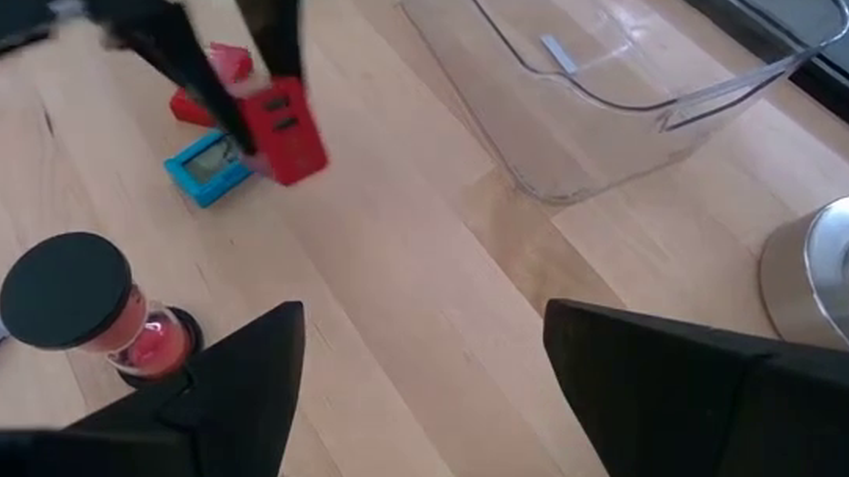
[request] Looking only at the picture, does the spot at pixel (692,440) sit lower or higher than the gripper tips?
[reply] lower
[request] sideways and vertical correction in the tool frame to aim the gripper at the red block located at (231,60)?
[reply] left 11.8cm; up 4.6cm
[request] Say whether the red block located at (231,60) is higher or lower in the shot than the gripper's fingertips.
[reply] higher
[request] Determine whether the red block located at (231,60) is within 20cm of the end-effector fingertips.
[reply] no
